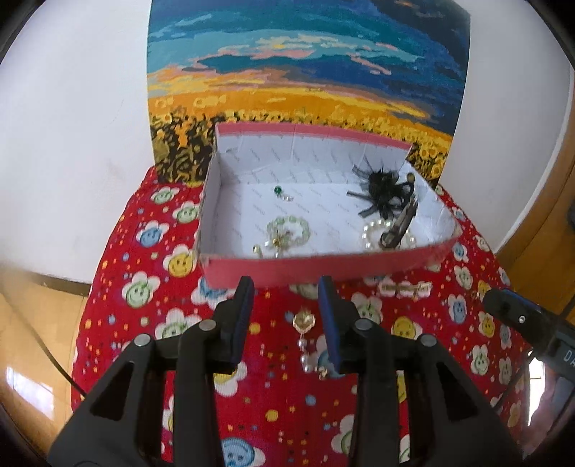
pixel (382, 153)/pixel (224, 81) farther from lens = pixel (382, 153)
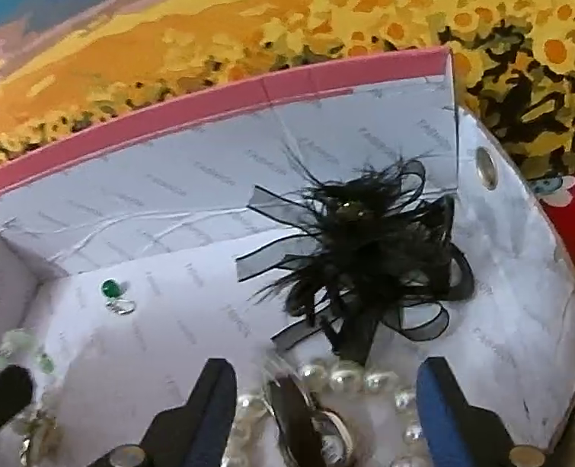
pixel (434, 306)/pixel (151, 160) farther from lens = pixel (151, 160)
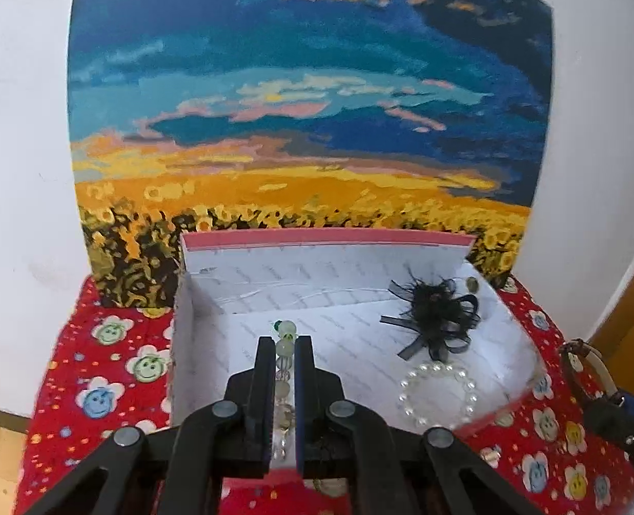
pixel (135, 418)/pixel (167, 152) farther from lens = pixel (167, 152)
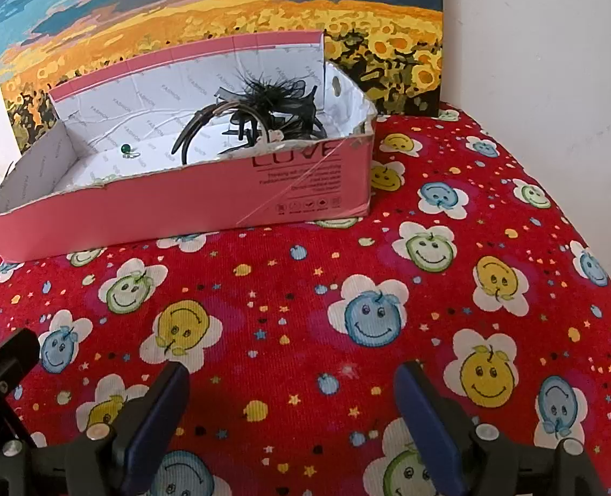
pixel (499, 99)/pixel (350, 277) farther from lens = pixel (499, 99)
